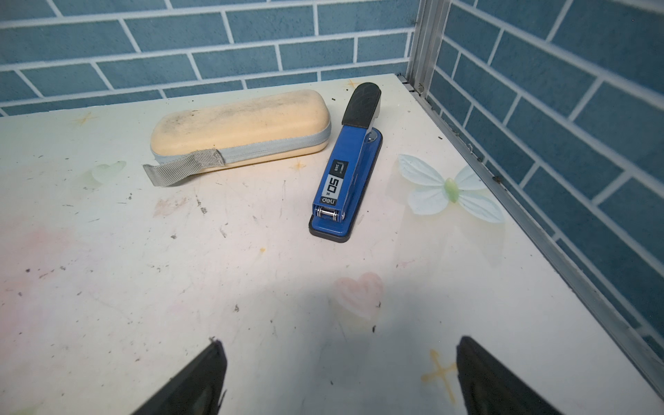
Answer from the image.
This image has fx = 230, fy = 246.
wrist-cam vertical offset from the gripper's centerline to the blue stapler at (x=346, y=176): Up 2.7 cm.
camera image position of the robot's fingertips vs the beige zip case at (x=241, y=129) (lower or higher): Lower.
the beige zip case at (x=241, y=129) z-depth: 22.8 cm.
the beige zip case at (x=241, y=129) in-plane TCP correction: Left 9.3 cm, then up 5.6 cm.
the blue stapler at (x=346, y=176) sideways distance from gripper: Right 0.8 cm.
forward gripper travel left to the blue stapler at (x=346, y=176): 12.6 cm.
